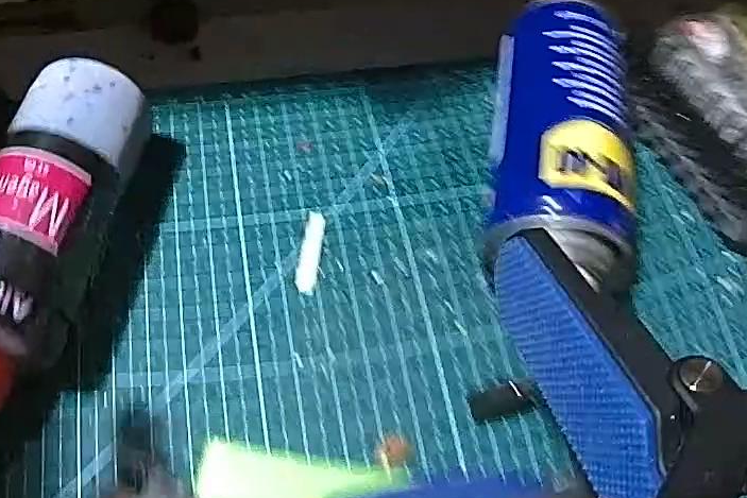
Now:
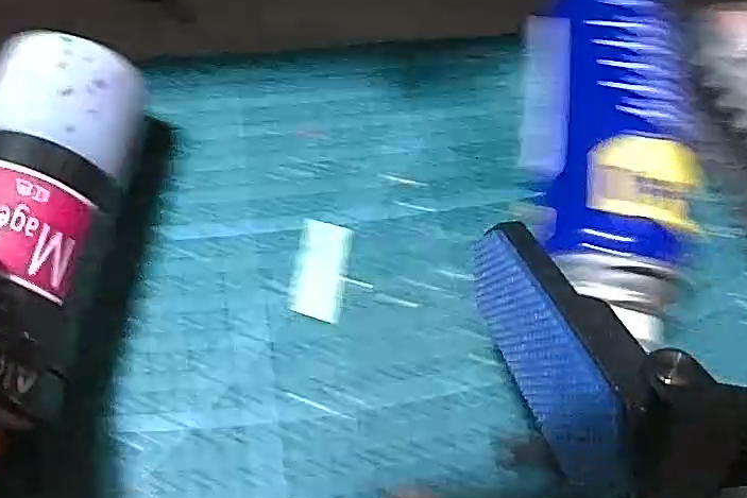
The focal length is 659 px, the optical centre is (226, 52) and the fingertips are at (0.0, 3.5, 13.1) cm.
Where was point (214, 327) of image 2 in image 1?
[210, 300]
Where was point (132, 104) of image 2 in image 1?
[142, 117]
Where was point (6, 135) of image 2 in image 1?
[30, 132]
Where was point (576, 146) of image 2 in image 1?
[524, 133]
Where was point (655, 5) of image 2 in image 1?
[602, 17]
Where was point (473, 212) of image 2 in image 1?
[448, 204]
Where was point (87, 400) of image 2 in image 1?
[95, 358]
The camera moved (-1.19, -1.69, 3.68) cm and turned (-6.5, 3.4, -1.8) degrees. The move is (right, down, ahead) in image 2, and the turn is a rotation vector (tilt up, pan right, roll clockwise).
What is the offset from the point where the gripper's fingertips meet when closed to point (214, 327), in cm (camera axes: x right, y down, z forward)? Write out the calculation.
Same point in image 1: (210, 300)
Lens distortion: large, but it mostly cancels out here
Corrected for the turn = (210, 300) rotated by (6.5, -3.4, 1.8) degrees = (166, 217)
Disparity in y = 217 - 327 = -110 px
Pixels from centre = 217 - 52 = 165 px
Depth = (focal length * move down - pixels from centre * move ahead) / disparity = (659 * (-1.69) - 165 * 3.68) / (-110) = (-1113.71 - 607.2) / (-110) = -1720.91 / (-110) = 15.6 cm
Right of the camera: about -0.3 cm
Down from the camera: about 7.0 cm
From the fingertips = (right, down, depth) - fingertips = (-0.3, 7.0, 15.6) - (0.0, 3.5, 13.1) = (-0.3, 3.5, 2.5) cm
Between the fingers? no
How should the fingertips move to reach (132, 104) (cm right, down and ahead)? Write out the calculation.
Same point in image 1: (142, 117)
Lens distortion: small
Corrected for the turn = (142, 117) rotated by (6.5, -3.4, 1.8) degrees = (102, 39)
Disparity in y = 39 - 104 = -65 px
Pixels from centre = 39 - 52 = -13 px
Depth = (focal length * move down - pixels from centre * move ahead) / disparity = (659 * (-1.69) - (-13) * 3.68) / (-65) = (-1113.71 - (-47.84)) / (-65) = -1065.87 / (-65) = 16.4 cm
Right of the camera = (x - centre x) * depth / focal length = (132 - 226) * 16.4 / 659 = -2.3 cm
Down from the camera = (y - centre y) * depth / focal length = (104 - 52) * 16.4 / 659 = 1.3 cm
From the fingertips = (right, down, depth) - fingertips = (-2.3, 1.3, 16.4) - (0.0, 3.5, 13.1) = (-2.3, -2.2, 3.3) cm
Between the fingers? no
